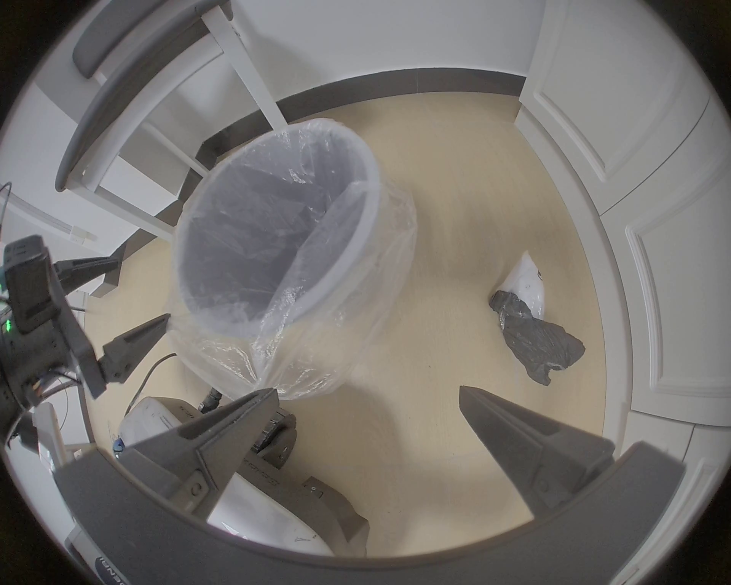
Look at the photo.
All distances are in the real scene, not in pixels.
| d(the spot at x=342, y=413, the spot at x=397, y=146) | 62.8 centimeters. |
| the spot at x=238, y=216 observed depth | 20.9 centimeters. |
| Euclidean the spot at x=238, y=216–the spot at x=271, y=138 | 10.2 centimeters. |
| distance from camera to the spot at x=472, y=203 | 37.3 centimeters. |
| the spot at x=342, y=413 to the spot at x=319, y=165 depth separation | 14.7 centimeters. |
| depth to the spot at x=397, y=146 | 43.6 centimeters. |
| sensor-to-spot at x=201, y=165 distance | 48.3 centimeters. |
